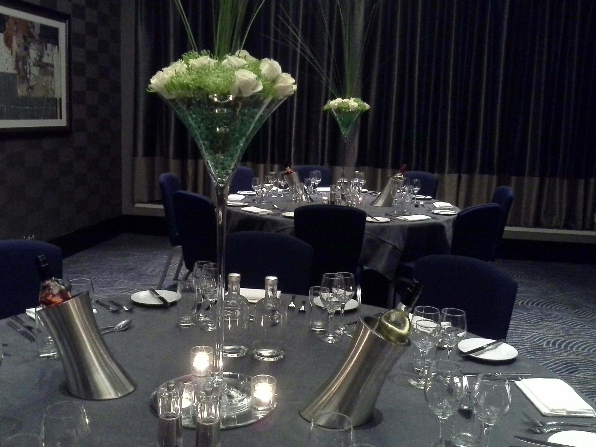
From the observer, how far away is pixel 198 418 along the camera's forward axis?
40.4 inches

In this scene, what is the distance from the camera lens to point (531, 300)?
468 centimetres

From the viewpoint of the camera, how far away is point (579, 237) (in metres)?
5.86

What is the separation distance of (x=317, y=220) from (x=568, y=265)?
11.9ft

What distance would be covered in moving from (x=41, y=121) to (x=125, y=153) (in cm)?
157

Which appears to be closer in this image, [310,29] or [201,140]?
[201,140]

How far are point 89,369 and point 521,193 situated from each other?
5.38 meters

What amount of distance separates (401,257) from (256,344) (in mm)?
2147

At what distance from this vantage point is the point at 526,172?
5863mm

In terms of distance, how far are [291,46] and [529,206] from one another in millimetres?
2842

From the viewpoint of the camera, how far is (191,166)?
6.29 m

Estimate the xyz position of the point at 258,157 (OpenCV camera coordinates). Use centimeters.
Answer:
(-42, -69, 624)

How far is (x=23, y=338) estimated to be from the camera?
162 cm

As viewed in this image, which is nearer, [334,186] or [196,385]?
[196,385]

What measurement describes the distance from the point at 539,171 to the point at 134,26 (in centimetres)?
439

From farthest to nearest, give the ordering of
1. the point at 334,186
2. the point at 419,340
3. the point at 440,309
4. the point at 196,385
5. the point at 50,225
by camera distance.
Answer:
the point at 50,225 > the point at 334,186 > the point at 440,309 > the point at 419,340 > the point at 196,385

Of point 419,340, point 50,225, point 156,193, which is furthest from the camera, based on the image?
point 156,193

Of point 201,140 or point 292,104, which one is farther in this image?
point 292,104

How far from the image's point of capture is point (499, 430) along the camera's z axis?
1260mm

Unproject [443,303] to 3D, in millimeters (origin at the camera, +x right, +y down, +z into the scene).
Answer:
(526, 291, 2177)

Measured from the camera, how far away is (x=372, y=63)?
590 centimetres

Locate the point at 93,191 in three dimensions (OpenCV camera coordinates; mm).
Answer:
(-2050, -321, 5976)

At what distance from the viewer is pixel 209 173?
1447mm
